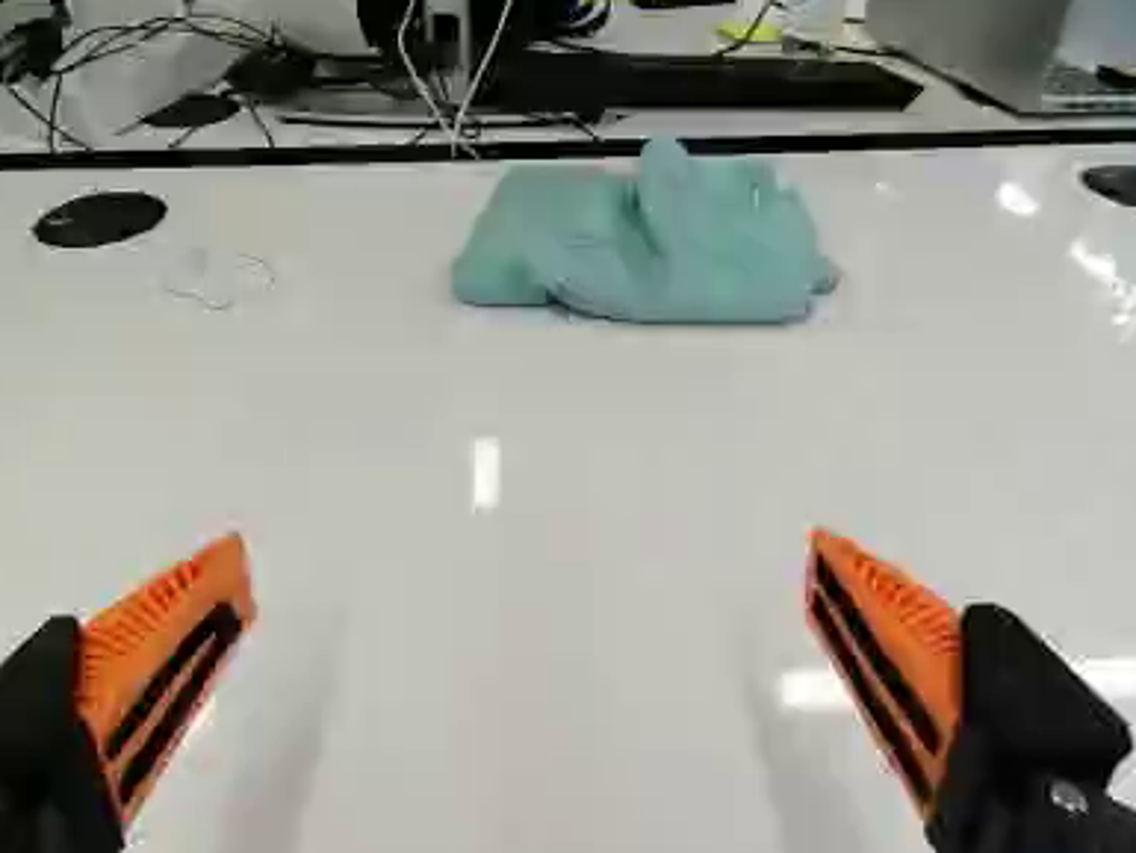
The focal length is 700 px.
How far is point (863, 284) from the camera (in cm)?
45.5
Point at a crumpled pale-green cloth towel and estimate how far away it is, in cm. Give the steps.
Pixel: (650, 246)
Edge pixels: (472, 226), (820, 236)
Apparent size = sqrt((820 - 472)^2 + (236 - 226)^2) = 348 px
Physical size ≈ 23.9 cm
Distance from the camera = focal length * physical size / apparent size = 700 * 23.9 / 348 = 48.1 cm
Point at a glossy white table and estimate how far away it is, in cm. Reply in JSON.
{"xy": [470, 842], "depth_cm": 19.6}
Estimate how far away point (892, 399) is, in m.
0.36
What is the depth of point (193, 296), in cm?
43.7
